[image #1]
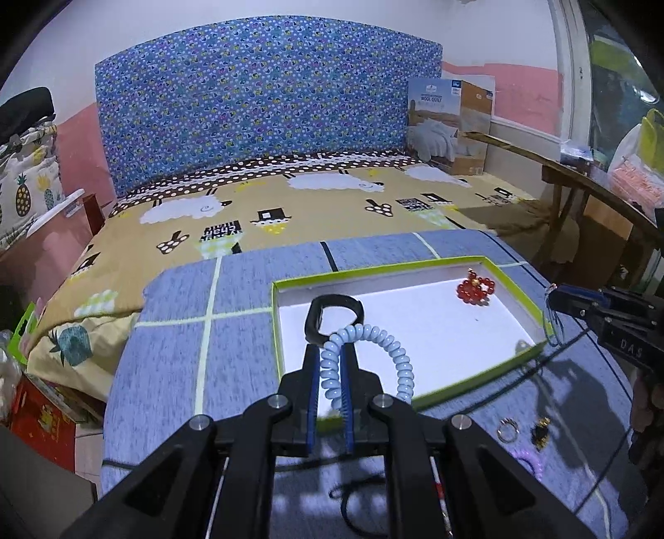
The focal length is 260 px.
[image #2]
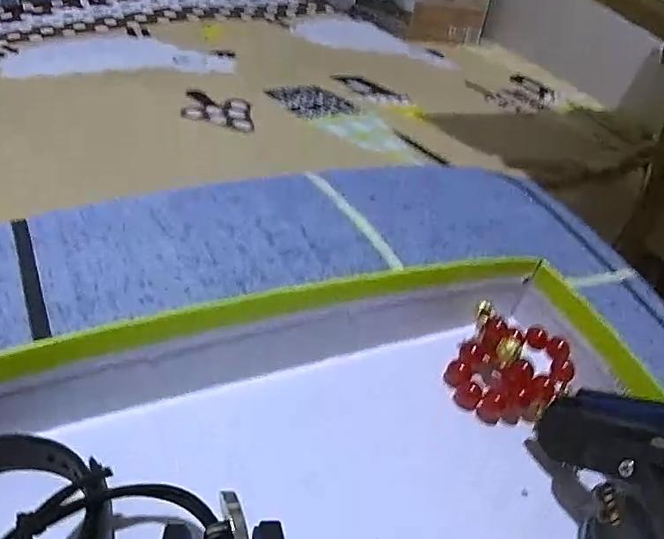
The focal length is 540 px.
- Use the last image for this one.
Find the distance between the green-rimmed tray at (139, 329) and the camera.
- Relative to the camera, the green-rimmed tray at (139, 329) sits at a depth of 15 centimetres.
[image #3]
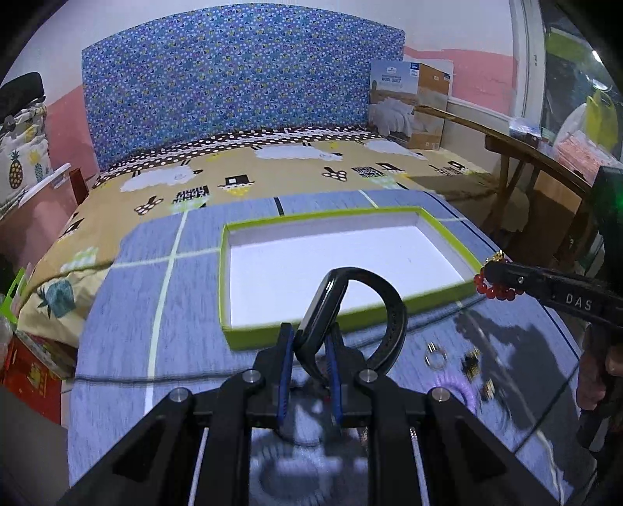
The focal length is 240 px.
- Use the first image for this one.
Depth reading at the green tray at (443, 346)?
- From the lens, the green tray at (443, 346) is about 23 centimetres away.
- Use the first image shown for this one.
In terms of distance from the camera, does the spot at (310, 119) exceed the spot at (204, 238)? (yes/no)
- yes
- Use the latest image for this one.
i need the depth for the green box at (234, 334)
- The camera is separated from the green box at (234, 334) by 17 centimetres.
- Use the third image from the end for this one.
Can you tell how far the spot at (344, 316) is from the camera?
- The distance between the lens and the spot at (344, 316) is 26 centimetres.
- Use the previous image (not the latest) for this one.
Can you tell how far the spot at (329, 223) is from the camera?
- From the lens, the spot at (329, 223) is about 26 centimetres away.
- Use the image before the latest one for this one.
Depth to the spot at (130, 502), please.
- The spot at (130, 502) lies at roughly 13 centimetres from the camera.
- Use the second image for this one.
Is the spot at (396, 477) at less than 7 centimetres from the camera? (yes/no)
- no
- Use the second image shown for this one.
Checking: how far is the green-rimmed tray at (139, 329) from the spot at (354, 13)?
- The segment joining the green-rimmed tray at (139, 329) and the spot at (354, 13) has a length of 123 centimetres.
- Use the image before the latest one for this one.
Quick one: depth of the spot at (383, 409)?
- From where the picture was taken, the spot at (383, 409) is about 18 centimetres away.
